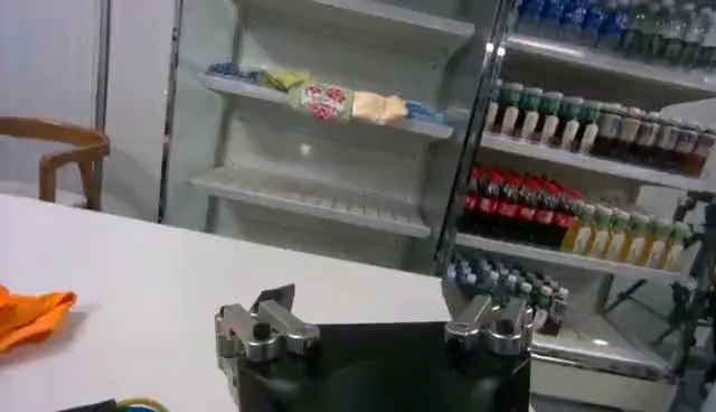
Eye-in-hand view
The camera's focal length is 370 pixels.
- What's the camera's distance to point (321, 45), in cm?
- It's 156.0 cm away.
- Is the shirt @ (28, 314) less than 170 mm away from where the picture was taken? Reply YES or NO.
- NO.
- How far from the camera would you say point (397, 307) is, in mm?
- It's 581 mm away.
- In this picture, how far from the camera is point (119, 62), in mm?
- It's 1769 mm away.
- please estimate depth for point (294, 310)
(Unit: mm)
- Somewhere near 507 mm.
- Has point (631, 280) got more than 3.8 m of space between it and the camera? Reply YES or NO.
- NO.
